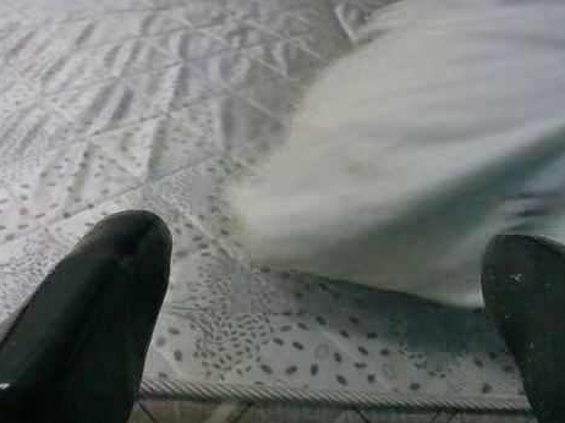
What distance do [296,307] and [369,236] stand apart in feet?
0.405

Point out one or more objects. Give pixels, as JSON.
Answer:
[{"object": "pillow", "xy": [484, 180]}]

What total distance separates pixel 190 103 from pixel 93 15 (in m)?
0.291

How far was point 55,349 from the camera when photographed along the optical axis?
0.061 metres

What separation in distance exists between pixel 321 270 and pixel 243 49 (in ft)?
1.689

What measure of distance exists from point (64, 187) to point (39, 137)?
0.294ft

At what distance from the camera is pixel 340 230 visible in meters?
0.285

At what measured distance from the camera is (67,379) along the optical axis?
0.201 feet

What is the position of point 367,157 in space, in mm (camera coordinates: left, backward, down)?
(-50, -289, -32)

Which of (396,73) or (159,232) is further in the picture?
(396,73)

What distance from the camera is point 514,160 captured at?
262 mm

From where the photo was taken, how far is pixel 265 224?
1.000 ft

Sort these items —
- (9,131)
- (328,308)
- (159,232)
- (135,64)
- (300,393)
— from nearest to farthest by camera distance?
1. (159,232)
2. (300,393)
3. (328,308)
4. (9,131)
5. (135,64)

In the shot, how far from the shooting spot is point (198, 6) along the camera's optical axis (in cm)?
83.6

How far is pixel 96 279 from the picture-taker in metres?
0.072

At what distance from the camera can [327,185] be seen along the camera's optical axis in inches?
11.71

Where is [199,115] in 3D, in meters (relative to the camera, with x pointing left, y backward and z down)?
(0.094, -0.576, -0.110)

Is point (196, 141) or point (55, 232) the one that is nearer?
point (55, 232)
